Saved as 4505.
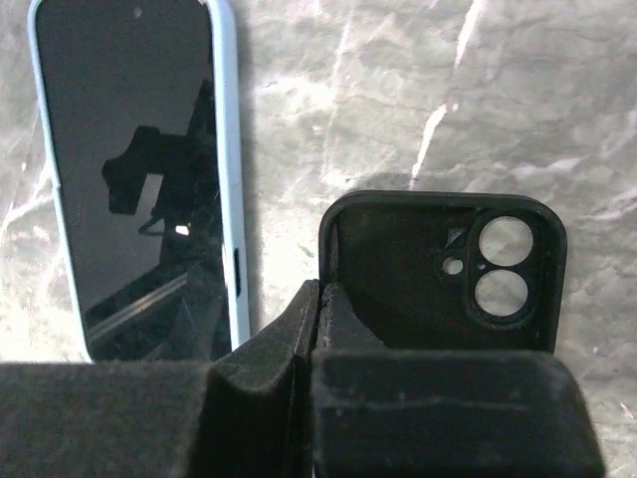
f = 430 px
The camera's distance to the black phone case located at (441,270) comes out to 14.3 cm.
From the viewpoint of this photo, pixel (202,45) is 13.9 cm away.
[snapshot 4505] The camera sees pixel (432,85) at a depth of 13.2 cm.
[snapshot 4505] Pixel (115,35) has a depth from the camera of 14.7 cm.
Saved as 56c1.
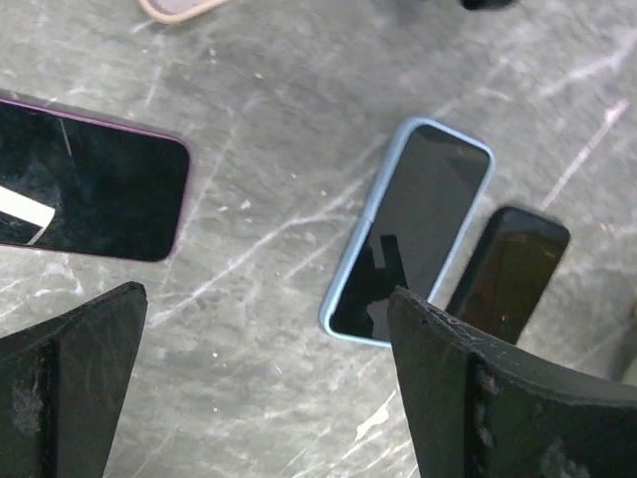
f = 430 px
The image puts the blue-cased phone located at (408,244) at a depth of 28.8 cm.
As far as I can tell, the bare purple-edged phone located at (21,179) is 19.7 cm from the camera.
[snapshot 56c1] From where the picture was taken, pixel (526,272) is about 34.2 cm away.
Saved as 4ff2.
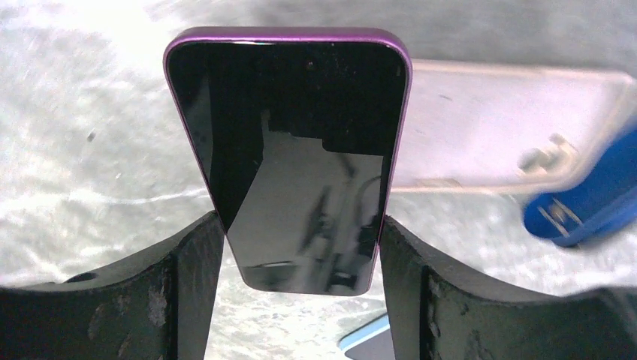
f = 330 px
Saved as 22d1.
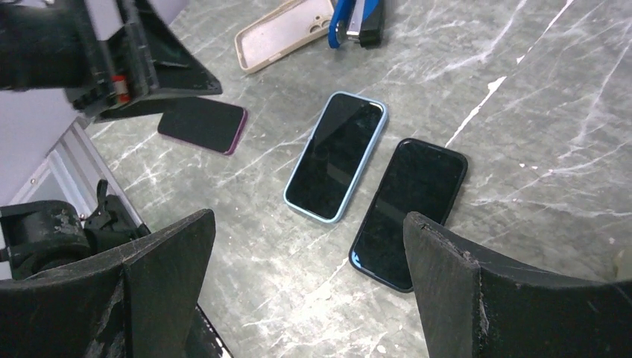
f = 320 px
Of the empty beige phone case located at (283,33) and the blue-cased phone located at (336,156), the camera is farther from the empty beige phone case.
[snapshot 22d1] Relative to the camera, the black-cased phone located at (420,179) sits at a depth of 33.5 cm.
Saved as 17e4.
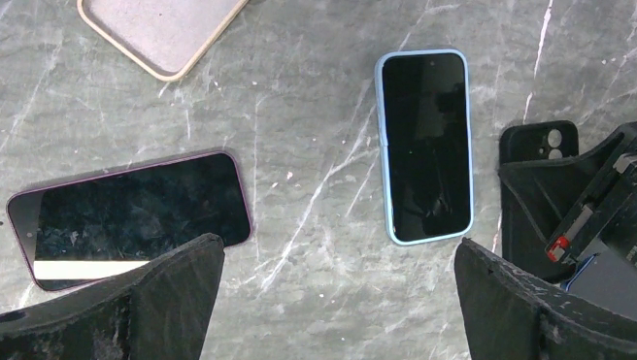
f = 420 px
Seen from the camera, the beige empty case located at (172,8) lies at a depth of 29.3 cm.
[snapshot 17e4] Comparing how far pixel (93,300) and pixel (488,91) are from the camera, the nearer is pixel (93,300).
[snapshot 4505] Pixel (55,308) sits 20.5 cm from the camera.
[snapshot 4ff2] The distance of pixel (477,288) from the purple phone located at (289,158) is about 6.9 cm.
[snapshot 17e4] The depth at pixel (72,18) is 28.6 cm.
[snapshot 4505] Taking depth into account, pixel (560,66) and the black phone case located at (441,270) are 7.0 cm apart.
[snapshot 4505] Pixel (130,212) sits 16.4 cm from the camera.
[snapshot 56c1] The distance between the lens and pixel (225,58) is 22.0 cm.
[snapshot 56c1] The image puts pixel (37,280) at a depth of 22.1 cm.
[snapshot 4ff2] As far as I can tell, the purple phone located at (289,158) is 11.2 cm from the camera.
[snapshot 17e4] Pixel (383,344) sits 35.7 cm from the camera.
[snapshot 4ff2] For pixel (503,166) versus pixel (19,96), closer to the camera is pixel (19,96).
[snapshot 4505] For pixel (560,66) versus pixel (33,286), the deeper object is pixel (33,286).
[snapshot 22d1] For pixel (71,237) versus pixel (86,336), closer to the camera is pixel (86,336).
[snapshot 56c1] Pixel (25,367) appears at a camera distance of 7.6 cm.
